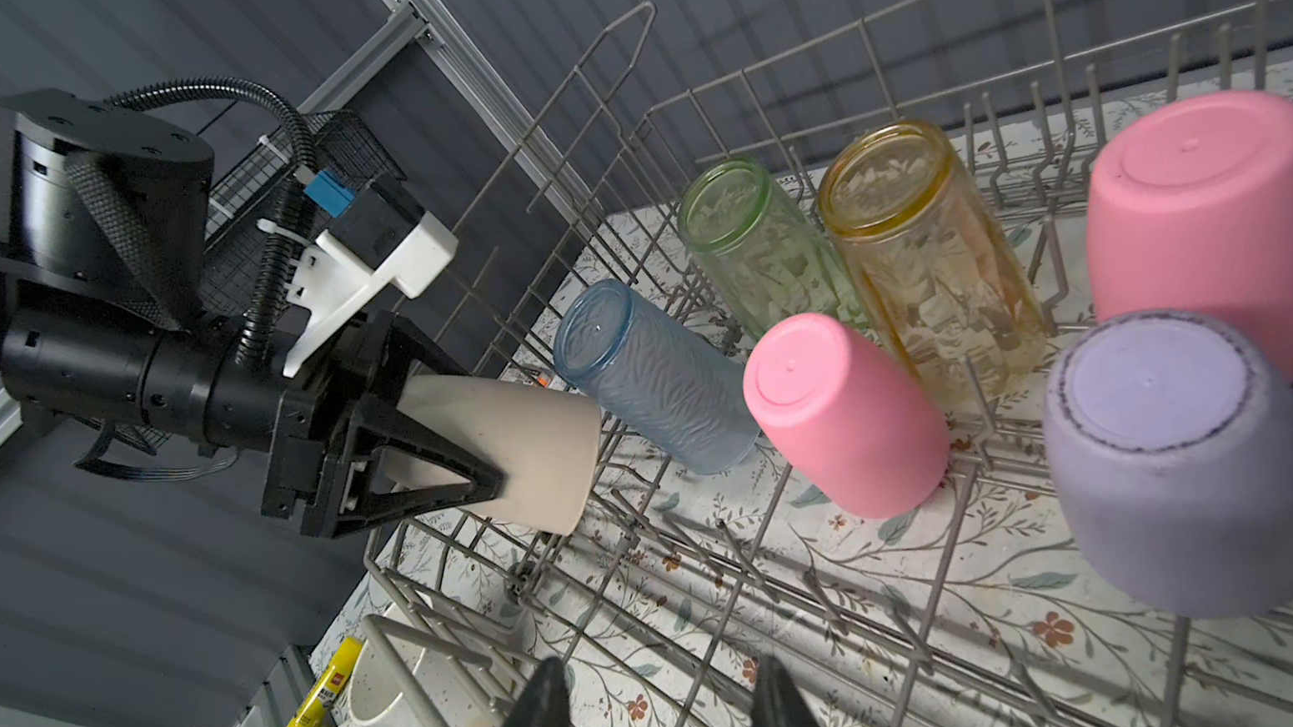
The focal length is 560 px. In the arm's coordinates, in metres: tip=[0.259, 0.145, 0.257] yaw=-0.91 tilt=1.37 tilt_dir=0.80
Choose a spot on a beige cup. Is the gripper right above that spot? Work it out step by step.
Beige cup: pixel (520, 441)
Spot straight below the gripper: below the picture
Gap right in the picture: about -0.125 m
Gap up in the picture: about 0.162 m
Picture right, in the arm's axes = (cos(yaw), sin(yaw)) = (cos(-0.91), sin(-0.91)) = (0.614, -0.790)
Picture up, in the arm's axes = (-sin(yaw), cos(yaw)) = (0.790, 0.614)
Move = gap right * picture right + gap up * picture up = -0.125 * (0.614, -0.790) + 0.162 * (0.790, 0.614) = (0.051, 0.198) m
Goal = tip + move = (0.259, 0.145) + (0.051, 0.198) = (0.310, 0.343) m
Distance to move = sqrt(0.051^2 + 0.198^2) = 0.204 m
Lined up (within 0.02 m)? 0.204 >= 0.02, so no
